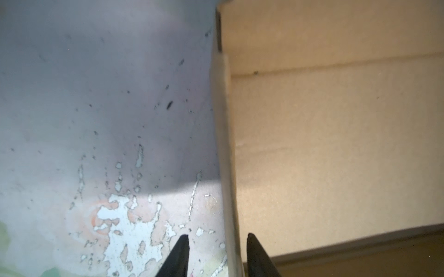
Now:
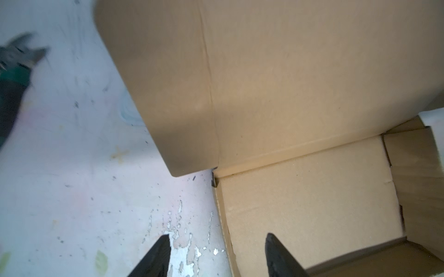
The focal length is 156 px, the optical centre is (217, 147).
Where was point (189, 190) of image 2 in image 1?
[158, 126]
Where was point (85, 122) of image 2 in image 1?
out of view
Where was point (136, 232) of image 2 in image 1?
[56, 191]
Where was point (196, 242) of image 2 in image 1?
[168, 216]
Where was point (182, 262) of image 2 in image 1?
[143, 241]
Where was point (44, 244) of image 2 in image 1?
out of view
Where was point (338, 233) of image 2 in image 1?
[387, 226]
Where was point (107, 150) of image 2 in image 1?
out of view
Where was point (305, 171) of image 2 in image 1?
[382, 126]
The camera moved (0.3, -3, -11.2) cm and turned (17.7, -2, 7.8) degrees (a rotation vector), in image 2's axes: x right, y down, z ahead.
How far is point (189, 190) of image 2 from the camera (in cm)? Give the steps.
Same point in image 1: (158, 126)
Lens distortion: small
Without the rotation = (158, 126) rotated by (-17.7, 2, -7.8) degrees = (164, 182)
Shift in x = 164 − 189 = -25 px
Pixels from centre = 164 − 217 = -53 px
Depth = (focal length × move right − pixels from centre × move ahead) / shift = (156 × 0.3 − (-53) × (-11.2)) / (-25) = (46.8 − 593.6) / (-25) = -546.8 / (-25) = 21.9 cm
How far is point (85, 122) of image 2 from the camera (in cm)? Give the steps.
Same point in image 1: out of view, so can't triangulate
Depth by eye ≈ 21.2 cm
